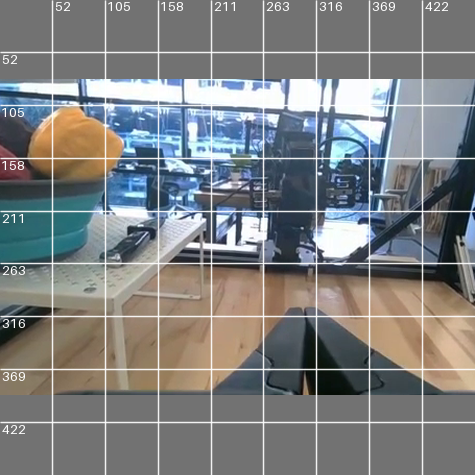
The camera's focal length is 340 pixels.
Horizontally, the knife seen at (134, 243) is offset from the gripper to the left.
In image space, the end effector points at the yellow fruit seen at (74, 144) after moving up.
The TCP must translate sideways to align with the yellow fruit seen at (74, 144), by 20 centimetres to the left.
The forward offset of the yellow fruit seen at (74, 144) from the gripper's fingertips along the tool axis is 23 centimetres.
